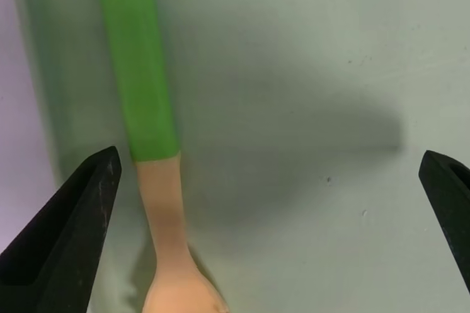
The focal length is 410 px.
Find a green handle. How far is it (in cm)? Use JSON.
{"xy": [155, 125], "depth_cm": 12.1}
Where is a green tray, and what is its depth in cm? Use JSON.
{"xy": [343, 71], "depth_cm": 13.0}
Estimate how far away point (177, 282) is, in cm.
14.0
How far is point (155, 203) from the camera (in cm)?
13.0
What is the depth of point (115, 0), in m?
0.110
